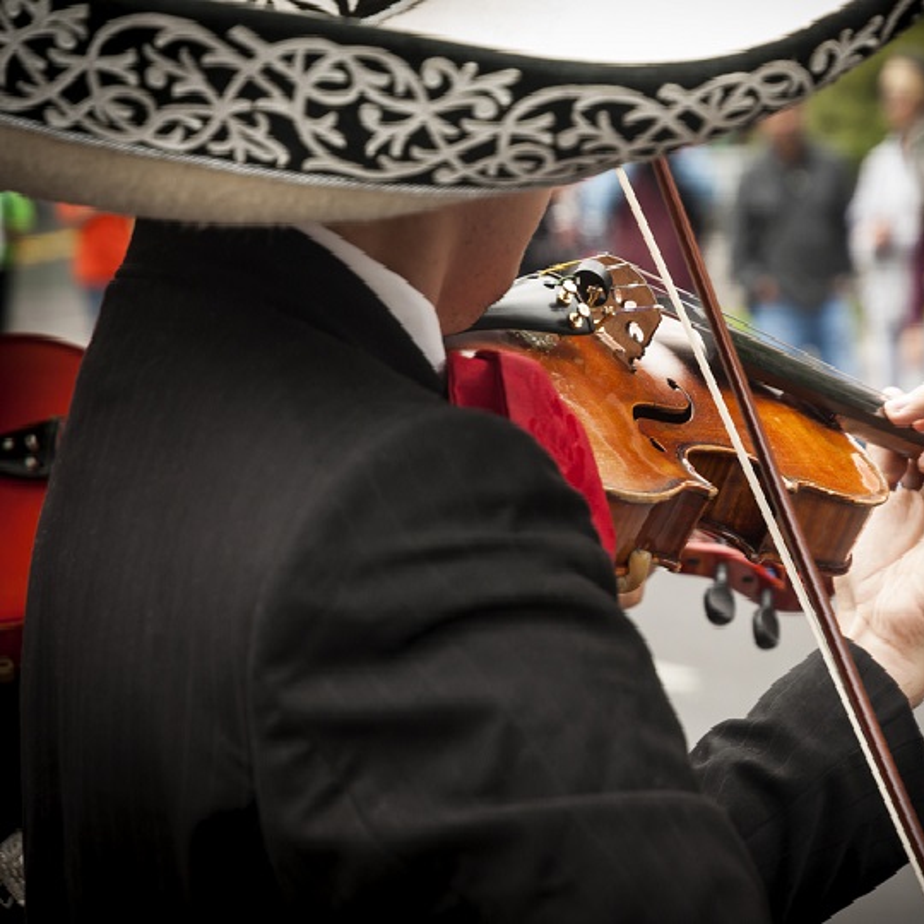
(1) Please identify which of the violin at pixel (690, 435) and the violin bow is nearest the camera.
[A] the violin bow
[B] the violin
Solution: [A]
(2) Estimate the real-world distance between the violin at pixel (690, 435) and the violin bow at pixel (794, 548).
[A] 119 centimetres
[B] 57 centimetres
[C] 27 centimetres
Solution: [C]
(3) Tell me if the spot at (892, 452) is farther away than the spot at (384, 67).
[A] No
[B] Yes
Solution: [B]
